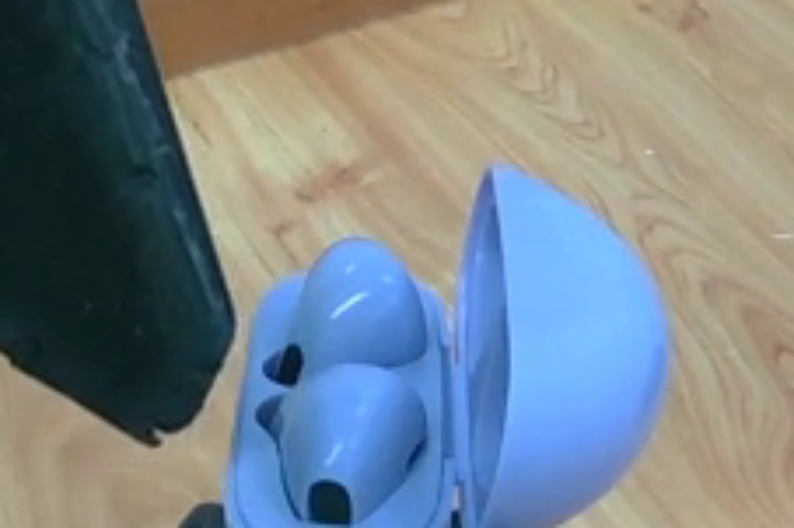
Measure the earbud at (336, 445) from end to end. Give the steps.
Actual size ≈ 1.4 cm
Endpoints: (281, 461), (426, 420)
Size in pixels = √((426 − 281)² + (461 − 420)²) = 151 px
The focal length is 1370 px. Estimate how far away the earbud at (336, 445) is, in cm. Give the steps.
Depth = focal length × actual size / size in pixels = 1370 × 1.4 / 151 = 12.7 cm
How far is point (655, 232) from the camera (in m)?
0.474
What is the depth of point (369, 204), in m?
0.491
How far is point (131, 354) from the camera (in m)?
0.115
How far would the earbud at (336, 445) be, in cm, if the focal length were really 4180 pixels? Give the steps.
Depth = focal length × actual size / size in pixels = 4180 × 1.4 / 151 = 38.8 cm
